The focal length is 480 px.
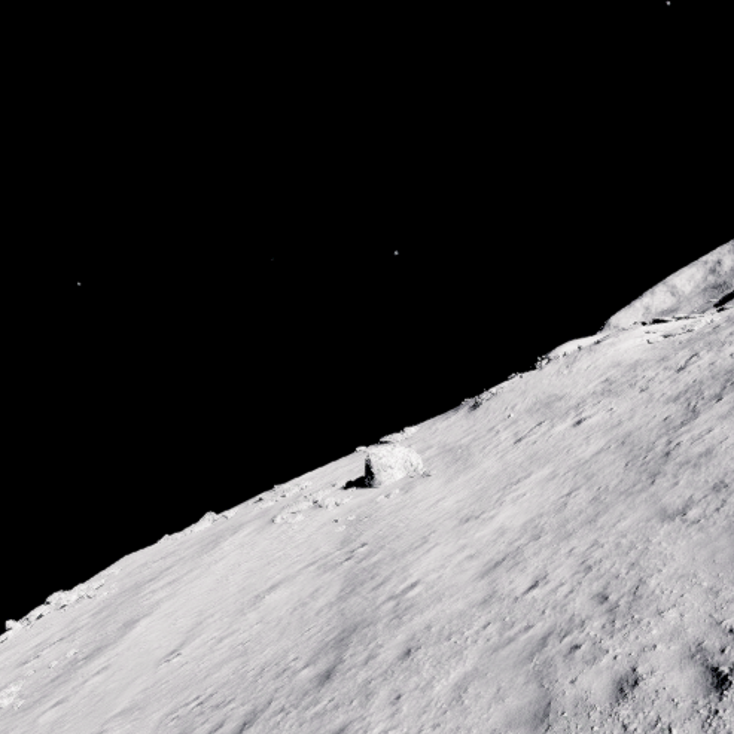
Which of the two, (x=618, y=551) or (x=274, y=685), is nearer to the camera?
(x=618, y=551)

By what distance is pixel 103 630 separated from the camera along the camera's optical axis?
21.8 meters

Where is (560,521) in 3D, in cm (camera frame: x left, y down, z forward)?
(-511, 420, 1284)

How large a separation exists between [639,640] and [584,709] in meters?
1.42

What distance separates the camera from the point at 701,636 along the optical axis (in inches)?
254

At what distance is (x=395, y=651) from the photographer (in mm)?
10236

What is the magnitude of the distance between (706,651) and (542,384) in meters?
30.8

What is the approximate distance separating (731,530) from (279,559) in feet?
58.7

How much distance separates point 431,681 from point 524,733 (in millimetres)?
2613

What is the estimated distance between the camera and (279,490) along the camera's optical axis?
35265mm

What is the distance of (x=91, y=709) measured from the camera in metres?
14.7

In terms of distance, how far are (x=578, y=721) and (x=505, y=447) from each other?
1886cm

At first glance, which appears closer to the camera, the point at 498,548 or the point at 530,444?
the point at 498,548

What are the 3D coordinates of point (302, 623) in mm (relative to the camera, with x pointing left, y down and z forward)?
(2017, 8025, 14308)

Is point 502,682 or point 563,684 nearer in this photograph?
point 563,684

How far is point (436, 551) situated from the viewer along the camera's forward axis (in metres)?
15.1

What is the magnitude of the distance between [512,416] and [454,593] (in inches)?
831

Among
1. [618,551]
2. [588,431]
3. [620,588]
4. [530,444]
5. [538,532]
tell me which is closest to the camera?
[620,588]

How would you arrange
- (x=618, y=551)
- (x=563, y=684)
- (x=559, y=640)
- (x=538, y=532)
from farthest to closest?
(x=538, y=532) > (x=618, y=551) > (x=559, y=640) > (x=563, y=684)

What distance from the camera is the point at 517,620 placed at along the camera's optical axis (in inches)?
361

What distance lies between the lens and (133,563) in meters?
32.1

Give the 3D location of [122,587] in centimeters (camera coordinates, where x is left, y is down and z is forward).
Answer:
(1496, 1360, 2757)

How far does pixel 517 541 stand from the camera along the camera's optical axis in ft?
42.6
